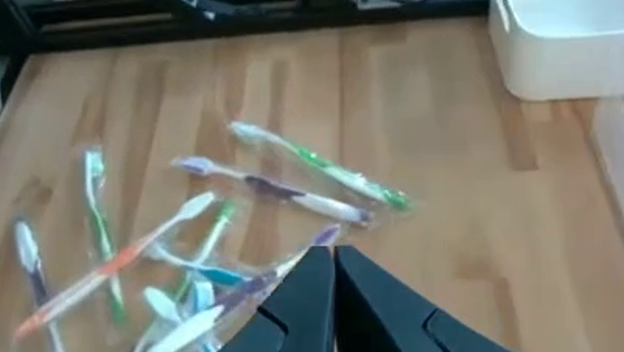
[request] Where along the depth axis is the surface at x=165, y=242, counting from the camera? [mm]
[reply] 419 millimeters.
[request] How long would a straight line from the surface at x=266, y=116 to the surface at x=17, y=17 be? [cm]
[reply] 31.5 centimeters.
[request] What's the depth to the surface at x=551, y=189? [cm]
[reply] 41.8 centimeters.
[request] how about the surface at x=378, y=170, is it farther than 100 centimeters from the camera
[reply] No.
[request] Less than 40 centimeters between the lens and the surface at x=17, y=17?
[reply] No.
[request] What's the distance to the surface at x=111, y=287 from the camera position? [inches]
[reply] 15.6 inches.
